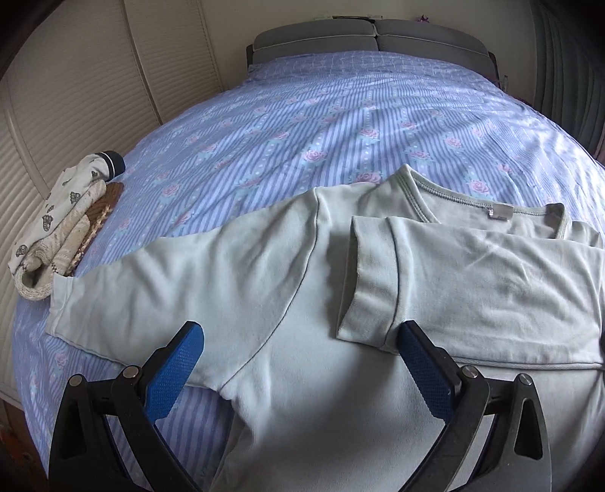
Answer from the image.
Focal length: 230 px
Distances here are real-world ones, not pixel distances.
If I drew a straight line from point (x=164, y=296) to point (x=298, y=145), how long would it be? Answer in a sentence.
The Euclidean distance from point (x=164, y=296) to point (x=298, y=145) measures 7.4 inches.

Could you work out the distance between point (x=284, y=280) and the bed at (x=340, y=125)? Answer in a sentence.
The vector from point (x=284, y=280) to the bed at (x=340, y=125) has a length of 8.0 inches.

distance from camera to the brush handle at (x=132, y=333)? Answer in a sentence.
This photo doesn't show any brush handle.

